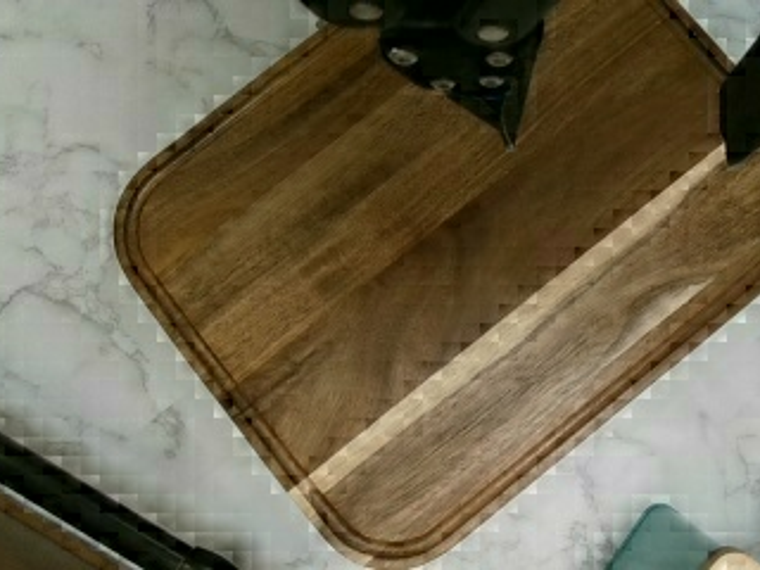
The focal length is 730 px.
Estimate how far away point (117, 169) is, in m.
0.494
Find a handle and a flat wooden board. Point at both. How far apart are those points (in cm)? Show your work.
Handle: pixel (74, 504), depth ≈ 38.9 cm
Flat wooden board: pixel (466, 295), depth ≈ 46.8 cm
Difference across the image ≈ 23.2 cm
Depth difference = 46.8 - 38.9 = 7.9 cm
Distance = sqrt(difference across the image^2 + depth difference^2) = sqrt(23.2^2 + 7.9^2) = 24.5 cm
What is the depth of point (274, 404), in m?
0.460
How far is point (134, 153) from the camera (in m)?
0.495
